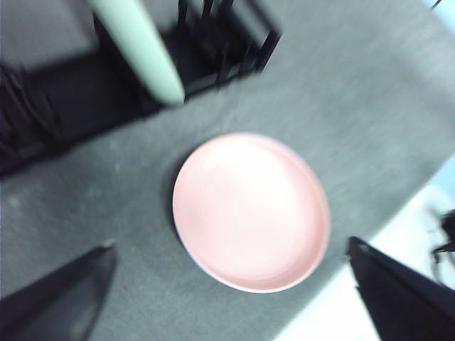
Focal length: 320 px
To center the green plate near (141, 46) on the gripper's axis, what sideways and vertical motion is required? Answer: 82 mm left and 74 mm up
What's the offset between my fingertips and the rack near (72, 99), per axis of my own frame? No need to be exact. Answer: 207 mm left, 11 mm up and 316 mm forward
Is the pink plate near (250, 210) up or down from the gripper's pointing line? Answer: down
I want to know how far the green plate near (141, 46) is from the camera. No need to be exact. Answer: 286 mm
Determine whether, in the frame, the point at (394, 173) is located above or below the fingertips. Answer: above
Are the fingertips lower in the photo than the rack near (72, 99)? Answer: yes
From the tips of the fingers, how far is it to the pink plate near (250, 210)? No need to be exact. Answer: 301 mm
